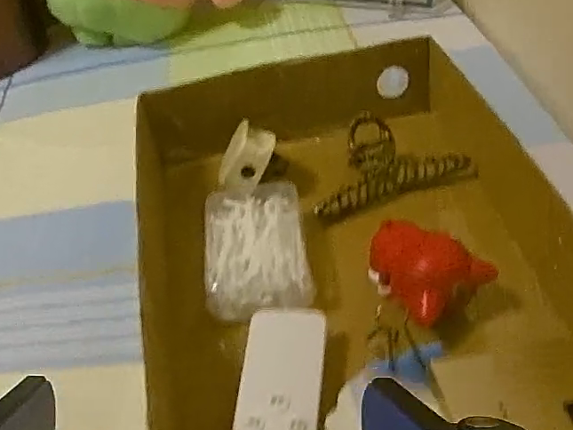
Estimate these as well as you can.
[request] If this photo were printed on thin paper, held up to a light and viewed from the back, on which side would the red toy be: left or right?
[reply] Left.
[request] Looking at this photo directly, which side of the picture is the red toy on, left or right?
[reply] Right.
